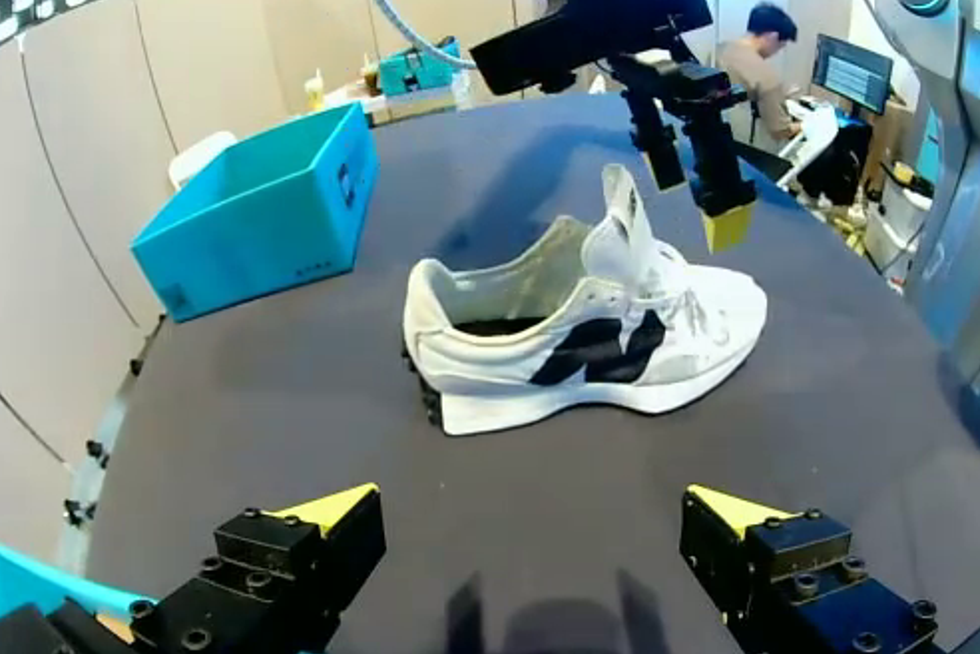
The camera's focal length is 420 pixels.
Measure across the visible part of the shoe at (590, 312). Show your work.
True size: about 22.1 cm
Endpoints: (424, 397), (687, 264)
Apparent size = sqrt((687 - 424)^2 + (397 - 264)^2) = 295 px
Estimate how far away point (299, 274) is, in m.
0.452
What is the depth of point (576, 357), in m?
0.272
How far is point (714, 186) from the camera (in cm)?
18.2
